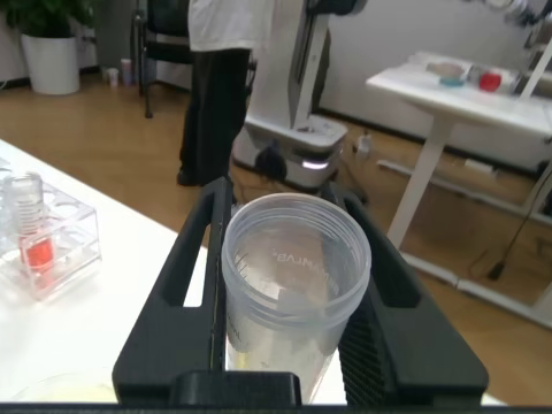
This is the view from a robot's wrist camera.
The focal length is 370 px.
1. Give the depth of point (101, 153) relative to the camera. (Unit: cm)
206.7 cm
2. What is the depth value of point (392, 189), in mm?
2279 mm
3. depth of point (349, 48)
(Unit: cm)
300.1 cm
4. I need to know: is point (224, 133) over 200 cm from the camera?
No
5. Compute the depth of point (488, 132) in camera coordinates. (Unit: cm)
287.6 cm
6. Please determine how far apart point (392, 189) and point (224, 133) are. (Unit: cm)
118.3 cm
